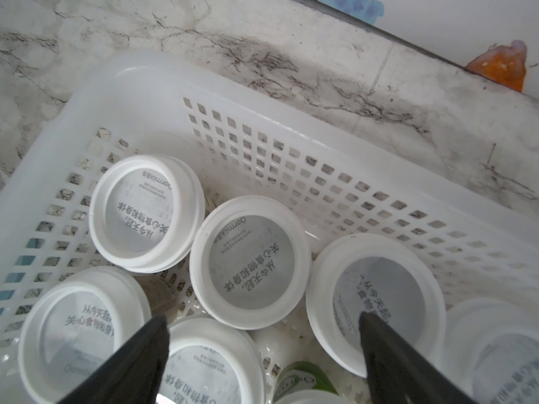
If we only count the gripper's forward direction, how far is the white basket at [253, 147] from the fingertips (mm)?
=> The approach depth from the fingertips to the white basket at [253, 147] is about 81 millimeters.
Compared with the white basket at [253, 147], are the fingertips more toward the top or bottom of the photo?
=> The fingertips are nearer the bottom of the photo than the white basket at [253, 147].
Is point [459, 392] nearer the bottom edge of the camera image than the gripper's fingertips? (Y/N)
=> Y.
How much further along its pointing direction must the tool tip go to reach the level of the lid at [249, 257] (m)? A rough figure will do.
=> To be level with the lid at [249, 257], the gripper must still advance 0.04 meters.
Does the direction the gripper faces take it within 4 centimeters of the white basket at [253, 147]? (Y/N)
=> N
